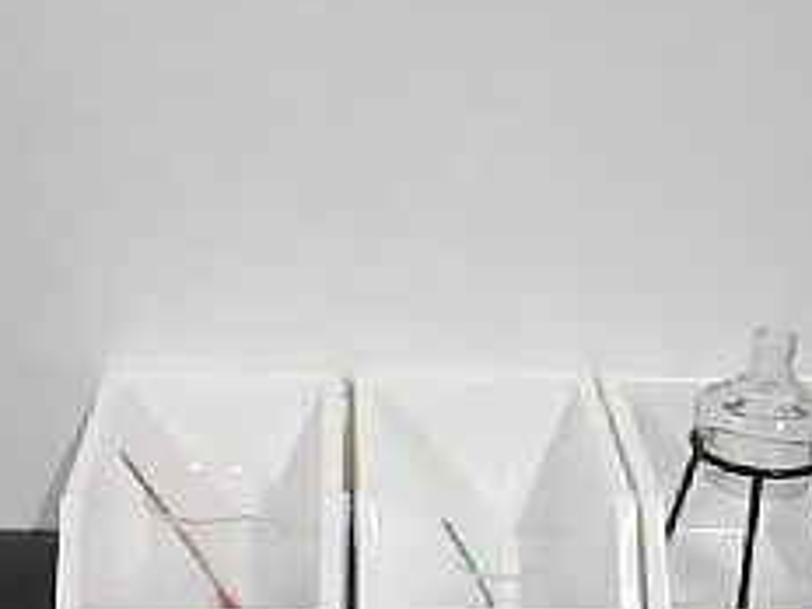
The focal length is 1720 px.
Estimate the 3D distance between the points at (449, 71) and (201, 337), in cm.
22.8
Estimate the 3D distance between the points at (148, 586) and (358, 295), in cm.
22.5
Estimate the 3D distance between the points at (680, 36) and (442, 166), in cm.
16.0
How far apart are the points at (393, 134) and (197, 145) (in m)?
0.119
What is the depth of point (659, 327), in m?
1.094
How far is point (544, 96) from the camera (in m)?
1.036
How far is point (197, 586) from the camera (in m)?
1.063
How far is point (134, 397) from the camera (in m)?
1.099
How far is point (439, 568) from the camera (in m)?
1.093
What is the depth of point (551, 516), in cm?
113.0
